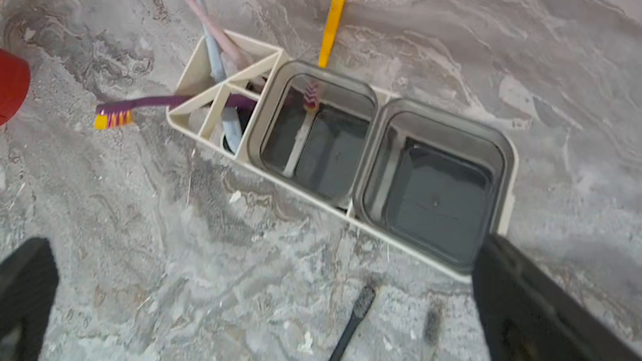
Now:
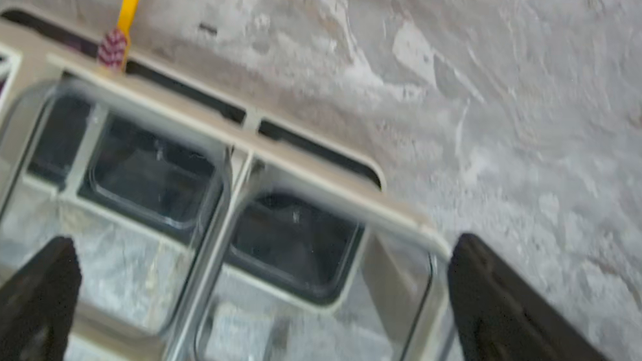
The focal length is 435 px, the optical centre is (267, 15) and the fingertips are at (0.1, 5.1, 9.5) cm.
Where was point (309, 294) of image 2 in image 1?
[452, 263]
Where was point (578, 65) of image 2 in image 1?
out of view
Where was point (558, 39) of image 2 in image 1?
[639, 80]
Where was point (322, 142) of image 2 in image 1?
[450, 145]
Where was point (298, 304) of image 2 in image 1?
[447, 282]
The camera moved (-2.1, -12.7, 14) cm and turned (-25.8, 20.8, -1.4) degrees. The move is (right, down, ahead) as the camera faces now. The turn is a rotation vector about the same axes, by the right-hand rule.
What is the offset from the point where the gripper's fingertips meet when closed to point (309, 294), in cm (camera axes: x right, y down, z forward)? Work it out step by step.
Match in image 1: (452, 263)
Lens distortion: small
Without the rotation = (452, 263) rotated by (25.8, -20.8, 1.4) degrees = (268, 36)
Disparity in y = 36 − 294 = -258 px
Pixels from centre = 36 − 15 = 21 px
Depth = (focal length × move down − pixels from centre × move ahead) ÷ disparity = (435 × (-12.7) − 21 × 14) ÷ (-258) = (-5524.5 − 294) ÷ (-258) = -5818.5 ÷ (-258) = 22.6 cm
Right of the camera ≈ 2.2 cm
Down from the camera ≈ 13.6 cm
Offset = (right, down, depth) − fingertips = (2.2, 13.6, 22.6) − (0.1, 5.1, 9.5) = (2.1, 8.5, 13.1) cm
Would the fingertips close on that exact spot? no
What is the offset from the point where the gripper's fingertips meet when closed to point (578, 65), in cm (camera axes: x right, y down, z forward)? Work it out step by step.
Match in image 1: out of view, so can't triangulate
Estimated depth ≈ 24.8 cm
Right of the camera ≈ 17.8 cm
Down from the camera ≈ 2.7 cm
Offset = (right, down, depth) − fingertips = (17.8, 2.7, 24.8) − (0.1, 5.1, 9.5) = (17.7, -2.4, 15.3) cm
Would the fingertips close on that exact spot? no
